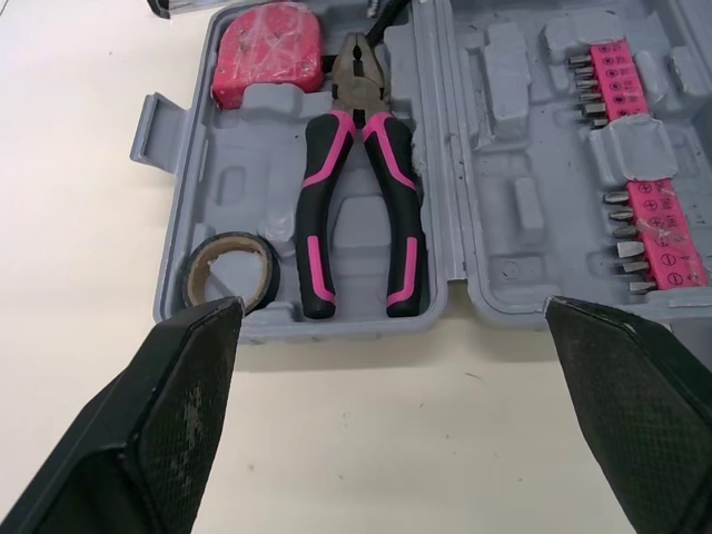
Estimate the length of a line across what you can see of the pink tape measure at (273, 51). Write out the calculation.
True size ≈ 5.8 cm
Endpoints: (216, 64), (321, 41)
Size in pixels = √((321 - 216)² + (64 - 41)²) = 107 px
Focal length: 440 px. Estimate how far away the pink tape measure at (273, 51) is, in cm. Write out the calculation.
Distance = focal length · true size / size in pixels = 440 · 5.8 / 107 = 23.9 cm
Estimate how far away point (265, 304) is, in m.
0.184
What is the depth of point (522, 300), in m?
0.159
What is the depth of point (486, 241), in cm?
17.8
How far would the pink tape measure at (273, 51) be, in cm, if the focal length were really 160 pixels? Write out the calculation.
Distance = focal length · true size / size in pixels = 160 · 5.8 / 107 = 8.7 cm
